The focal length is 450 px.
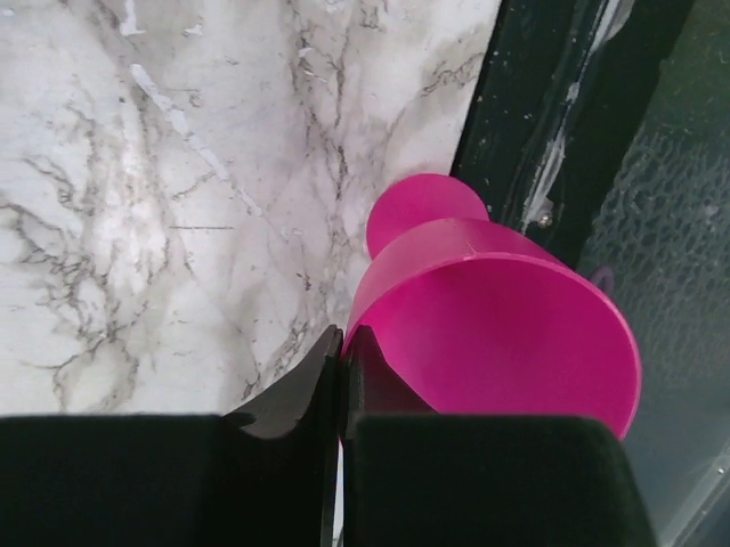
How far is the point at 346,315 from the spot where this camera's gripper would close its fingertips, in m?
0.148

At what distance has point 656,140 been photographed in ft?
1.013

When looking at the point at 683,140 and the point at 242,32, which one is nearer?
the point at 242,32

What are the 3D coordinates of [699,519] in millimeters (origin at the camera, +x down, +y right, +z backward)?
(348, 481, -644)

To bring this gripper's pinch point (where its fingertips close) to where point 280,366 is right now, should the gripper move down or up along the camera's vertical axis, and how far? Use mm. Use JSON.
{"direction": "down", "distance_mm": 40}

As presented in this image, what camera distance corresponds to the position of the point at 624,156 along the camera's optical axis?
30.6 centimetres

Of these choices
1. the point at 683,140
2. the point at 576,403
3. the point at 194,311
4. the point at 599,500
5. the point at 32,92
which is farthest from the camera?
the point at 683,140

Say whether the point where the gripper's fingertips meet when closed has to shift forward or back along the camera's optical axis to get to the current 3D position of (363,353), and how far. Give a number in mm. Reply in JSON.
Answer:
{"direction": "back", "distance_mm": 35}

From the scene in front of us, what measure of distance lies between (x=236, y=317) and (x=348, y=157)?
11.7 cm

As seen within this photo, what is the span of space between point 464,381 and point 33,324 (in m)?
0.226

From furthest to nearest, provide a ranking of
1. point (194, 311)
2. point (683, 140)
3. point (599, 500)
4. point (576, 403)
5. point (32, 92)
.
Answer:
1. point (683, 140)
2. point (194, 311)
3. point (32, 92)
4. point (576, 403)
5. point (599, 500)

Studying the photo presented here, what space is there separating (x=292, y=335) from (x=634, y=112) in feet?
0.883

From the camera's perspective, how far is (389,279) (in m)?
0.127

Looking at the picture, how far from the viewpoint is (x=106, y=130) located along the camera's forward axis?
20.8 centimetres

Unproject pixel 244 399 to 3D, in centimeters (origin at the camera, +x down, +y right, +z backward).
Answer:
(8.1, -8.4, -30.3)

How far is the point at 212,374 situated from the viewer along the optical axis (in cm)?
28.6

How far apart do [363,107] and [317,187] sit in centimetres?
5.0

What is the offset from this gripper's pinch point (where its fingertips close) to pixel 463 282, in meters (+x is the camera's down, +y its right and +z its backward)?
(-0.017, 0.046, -0.034)

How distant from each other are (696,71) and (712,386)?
14.14 inches

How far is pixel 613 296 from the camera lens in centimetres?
36.9

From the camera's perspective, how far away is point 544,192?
0.299 meters

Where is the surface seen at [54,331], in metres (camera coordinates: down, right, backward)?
(0.028, -0.172, -0.242)

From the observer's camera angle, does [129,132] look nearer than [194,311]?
Yes

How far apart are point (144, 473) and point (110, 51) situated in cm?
22.3

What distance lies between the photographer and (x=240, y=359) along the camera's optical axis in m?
0.287

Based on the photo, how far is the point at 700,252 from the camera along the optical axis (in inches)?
14.90

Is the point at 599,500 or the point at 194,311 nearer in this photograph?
the point at 599,500
